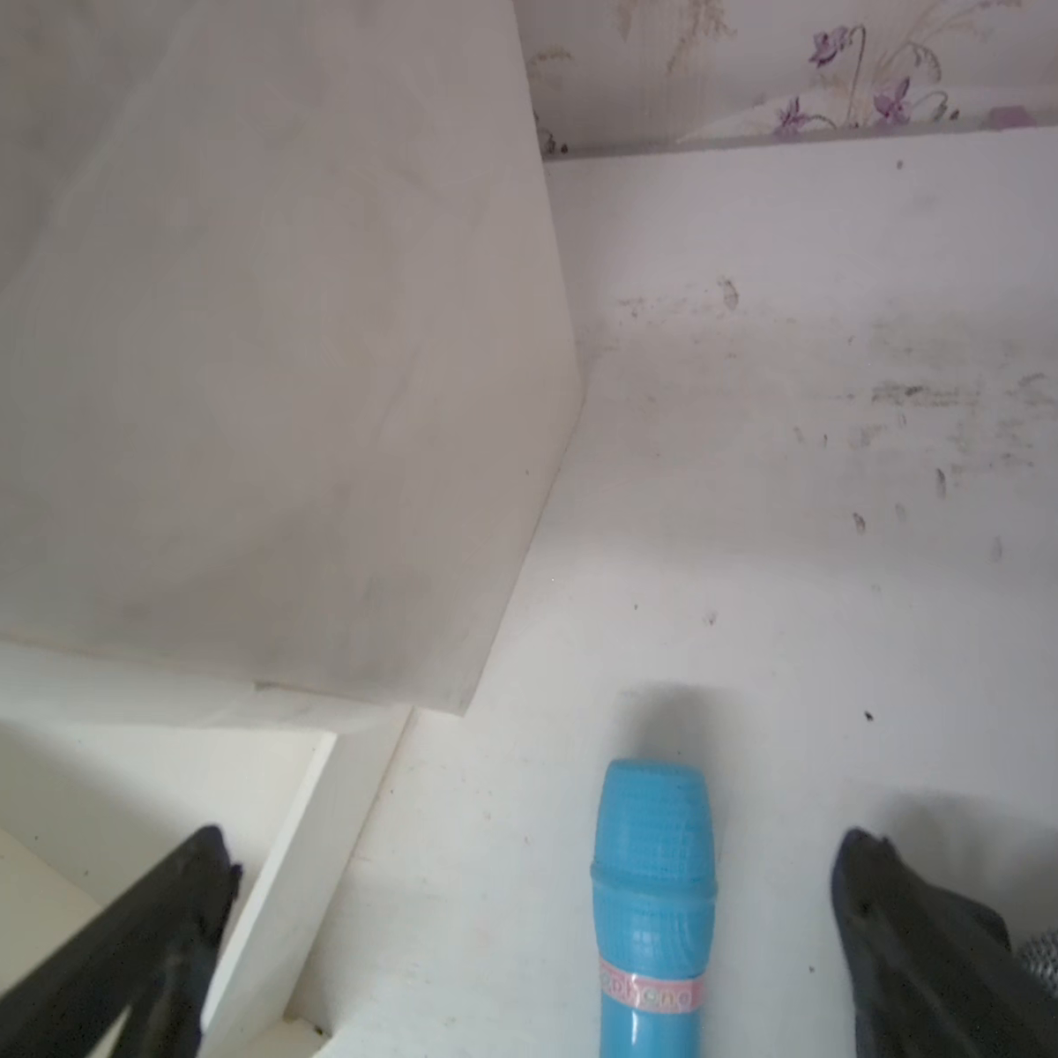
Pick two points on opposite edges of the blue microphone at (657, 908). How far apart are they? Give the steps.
Actual size ≈ 4.1 cm
Edge pixels: (593, 908), (714, 908)
Size in the image = 714 − 593 = 121 px
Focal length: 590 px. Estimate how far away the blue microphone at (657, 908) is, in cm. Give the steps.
Distance = focal length × actual size / size in the image = 590 × 4.1 / 121 = 20.0 cm
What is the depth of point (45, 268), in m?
0.072
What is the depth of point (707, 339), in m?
0.309
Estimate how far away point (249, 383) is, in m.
0.106
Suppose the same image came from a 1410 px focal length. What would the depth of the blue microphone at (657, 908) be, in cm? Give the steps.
Distance = focal length × actual size / size in the image = 1410 × 4.1 / 121 = 47.8 cm
